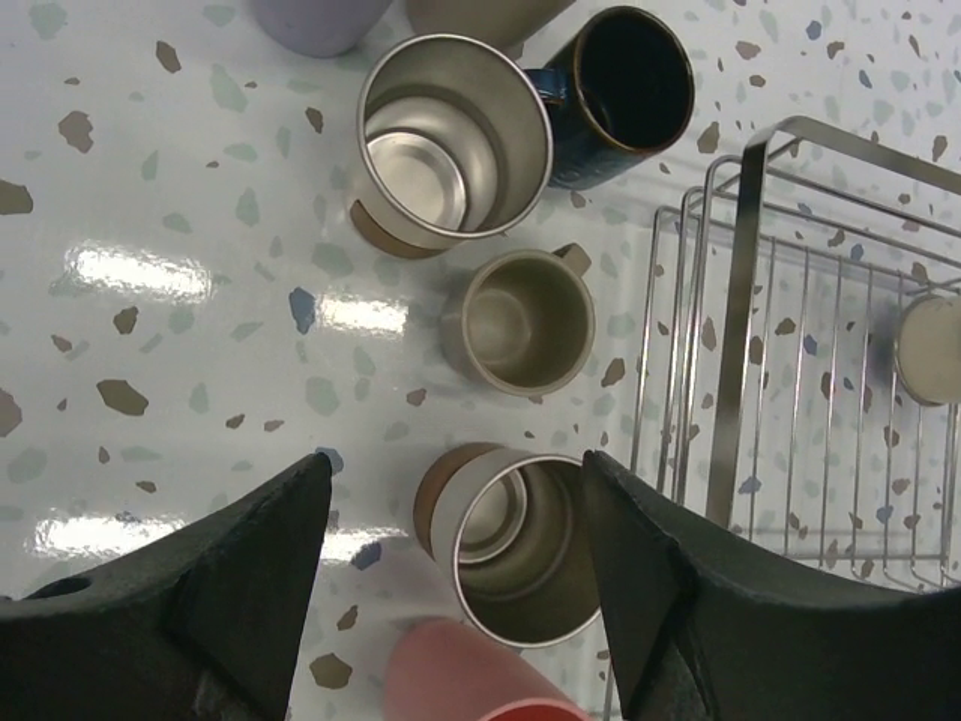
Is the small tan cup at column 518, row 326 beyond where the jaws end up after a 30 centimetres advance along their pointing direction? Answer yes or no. no
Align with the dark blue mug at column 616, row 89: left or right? right
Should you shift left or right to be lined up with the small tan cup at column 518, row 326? right
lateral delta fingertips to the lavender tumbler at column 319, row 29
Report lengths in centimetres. 6.3 centimetres to the left
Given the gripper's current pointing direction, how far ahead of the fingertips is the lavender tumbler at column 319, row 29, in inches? approx. 7.4 inches
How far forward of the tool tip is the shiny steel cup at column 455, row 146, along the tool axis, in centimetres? approx. 19.4 centimetres
